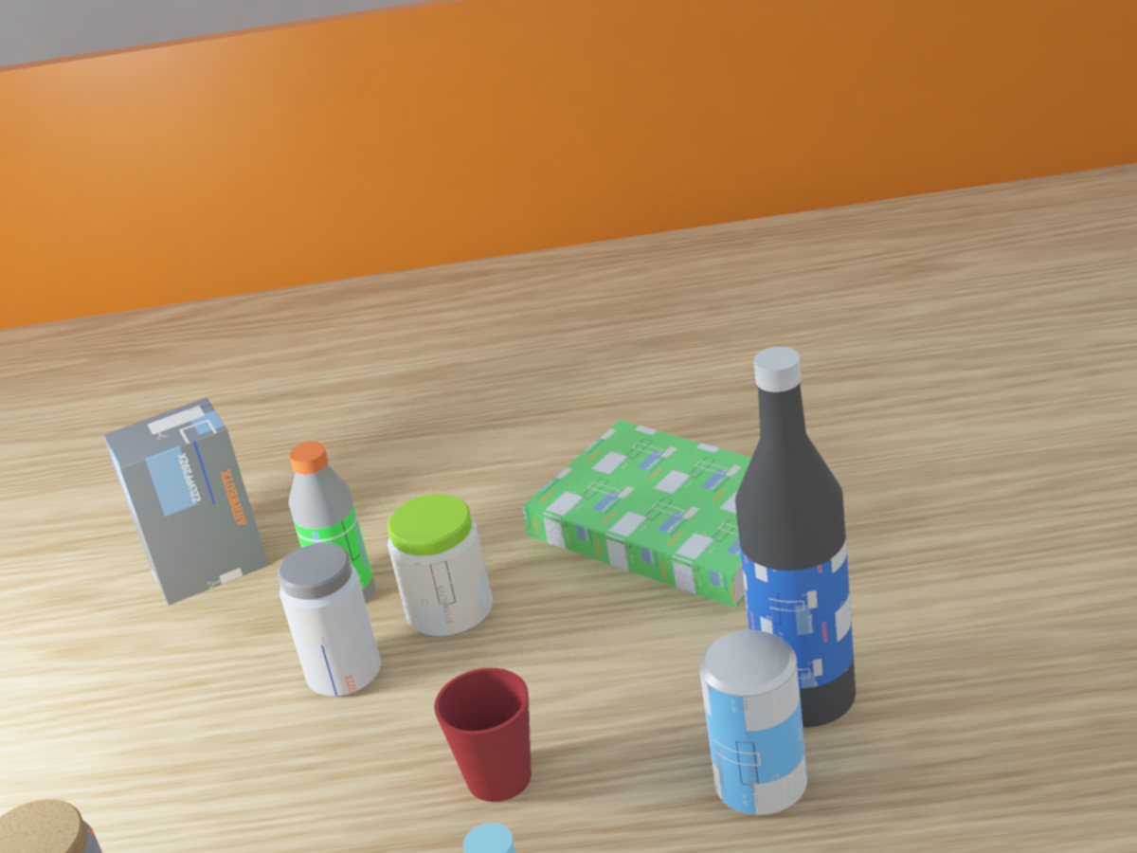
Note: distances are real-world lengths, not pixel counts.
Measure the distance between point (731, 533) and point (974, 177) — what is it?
2.417ft

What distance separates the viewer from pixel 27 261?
1.941 meters

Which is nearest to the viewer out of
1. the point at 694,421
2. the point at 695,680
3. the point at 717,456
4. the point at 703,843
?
the point at 703,843

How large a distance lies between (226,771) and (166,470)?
0.275 metres

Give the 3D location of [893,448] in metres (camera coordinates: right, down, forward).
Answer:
(0.298, 0.020, 1.519)

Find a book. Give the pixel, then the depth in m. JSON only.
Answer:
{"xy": [649, 510], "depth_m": 1.436}

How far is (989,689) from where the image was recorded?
124.2 cm

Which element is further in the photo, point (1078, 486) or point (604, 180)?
point (604, 180)

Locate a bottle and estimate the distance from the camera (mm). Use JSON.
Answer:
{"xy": [797, 544], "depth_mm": 1143}

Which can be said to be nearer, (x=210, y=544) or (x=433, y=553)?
(x=433, y=553)

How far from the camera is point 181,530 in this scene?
144.8 centimetres

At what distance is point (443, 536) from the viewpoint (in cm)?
133.2

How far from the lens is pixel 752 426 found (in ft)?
5.189

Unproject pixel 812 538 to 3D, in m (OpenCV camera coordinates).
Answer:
(0.169, 0.078, 1.142)

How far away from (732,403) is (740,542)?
1.490ft

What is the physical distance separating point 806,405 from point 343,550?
51.5 centimetres

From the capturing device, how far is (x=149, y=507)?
1.424 m

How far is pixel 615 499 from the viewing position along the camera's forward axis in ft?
4.779

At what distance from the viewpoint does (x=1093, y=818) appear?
3.692ft
